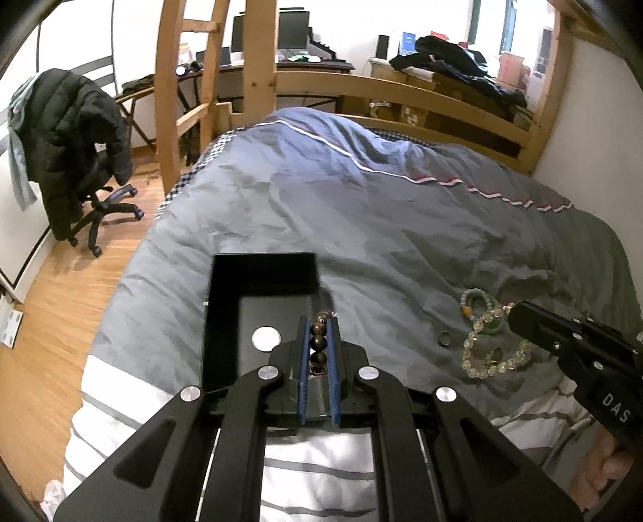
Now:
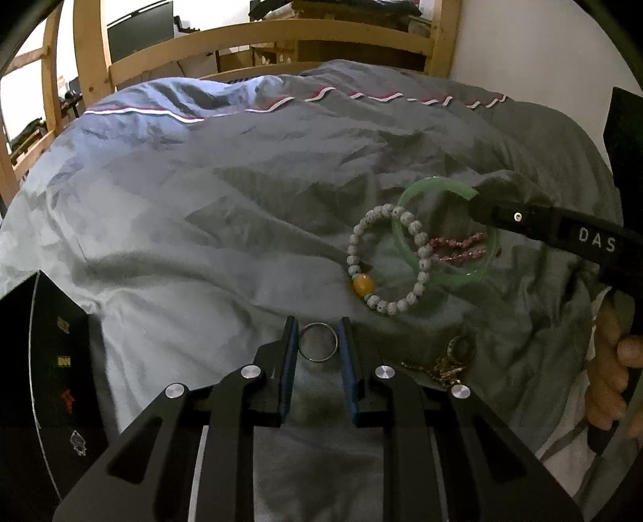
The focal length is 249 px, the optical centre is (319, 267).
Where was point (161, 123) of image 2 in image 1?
[347, 164]
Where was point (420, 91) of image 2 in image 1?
[512, 191]
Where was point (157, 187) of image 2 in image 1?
[360, 221]
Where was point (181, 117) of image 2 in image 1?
[357, 162]
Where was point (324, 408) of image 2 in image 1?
[444, 359]
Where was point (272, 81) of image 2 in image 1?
[417, 152]
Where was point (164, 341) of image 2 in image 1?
[380, 315]
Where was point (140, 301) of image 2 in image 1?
[360, 290]
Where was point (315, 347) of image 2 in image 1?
[445, 333]
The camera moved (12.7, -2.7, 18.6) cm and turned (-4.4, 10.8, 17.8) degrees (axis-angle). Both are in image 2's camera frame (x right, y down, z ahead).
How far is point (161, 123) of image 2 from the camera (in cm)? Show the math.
Same point in image 1: (347, 164)
Lens distortion: too large to triangulate
Depth by eye ≈ 26.4 cm
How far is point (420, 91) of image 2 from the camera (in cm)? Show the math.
Same point in image 1: (512, 191)
Lens distortion: too large to triangulate
Depth by eye ≈ 38.1 cm
